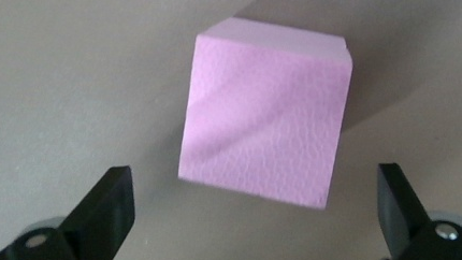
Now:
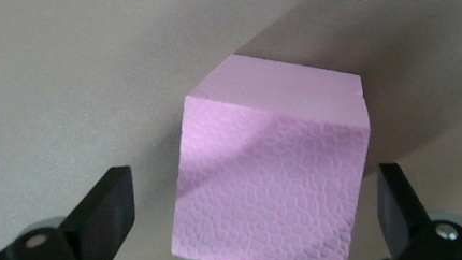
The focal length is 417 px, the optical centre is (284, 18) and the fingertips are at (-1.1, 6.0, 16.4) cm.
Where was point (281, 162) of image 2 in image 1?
[277, 93]
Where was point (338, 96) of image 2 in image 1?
[326, 46]
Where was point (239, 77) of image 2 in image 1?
[239, 29]
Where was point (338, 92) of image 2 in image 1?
[326, 44]
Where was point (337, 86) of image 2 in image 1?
[325, 41]
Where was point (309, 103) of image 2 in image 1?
[302, 47]
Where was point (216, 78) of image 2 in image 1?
[220, 29]
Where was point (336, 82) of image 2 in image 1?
[324, 39]
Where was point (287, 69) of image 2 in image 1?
[281, 28]
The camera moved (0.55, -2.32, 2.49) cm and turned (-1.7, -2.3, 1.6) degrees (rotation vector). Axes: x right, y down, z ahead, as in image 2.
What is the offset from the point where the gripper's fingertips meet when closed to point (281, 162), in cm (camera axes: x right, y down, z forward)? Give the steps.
Same point in image 1: (277, 93)
Lens distortion: small
Without the rotation = (277, 93) rotated by (1.7, 2.3, -1.6) degrees = (296, 80)
Parallax in y = 80 - 162 = -82 px
Pixels from centre = 80 - 18 = 62 px
Depth = (focal length × move down - pixels from centre × move ahead) / parallax = (417 × (-2.32) - 62 × 2.49) / (-82) = (-967.44 - 154.38) / (-82) = -1121.82 / (-82) = 13.7 cm
Right of the camera = (x - centre x) × depth / focal length = (281 - 284) × 13.7 / 417 = -0.1 cm
Down from the camera = (y - centre y) × depth / focal length = (162 - 18) × 13.7 / 417 = 4.7 cm
Offset = (right, down, depth) - fingertips = (-0.1, 4.7, 13.7) - (-1.1, 6.0, 16.4) = (1.0, -1.3, -2.7) cm
Between the fingers? maybe
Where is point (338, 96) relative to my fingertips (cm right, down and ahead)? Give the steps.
Same point in image 1: (326, 46)
Lens distortion: small
Without the rotation = (326, 46) rotated by (1.7, 2.3, -1.6) degrees = (344, 32)
Parallax in y = 32 - 96 = -64 px
Pixels from centre = 32 - 18 = 14 px
Depth = (focal length × move down - pixels from centre × move ahead) / parallax = (417 × (-2.32) - 14 × 2.49) / (-64) = (-967.44 - 34.86) / (-64) = -1002.3 / (-64) = 15.7 cm
Right of the camera = (x - centre x) × depth / focal length = (338 - 284) × 15.7 / 417 = 2.0 cm
Down from the camera = (y - centre y) × depth / focal length = (96 - 18) × 15.7 / 417 = 2.9 cm
Offset = (right, down, depth) - fingertips = (2.0, 2.9, 15.7) - (-1.1, 6.0, 16.4) = (3.1, -3.1, -0.7) cm
Between the fingers? no
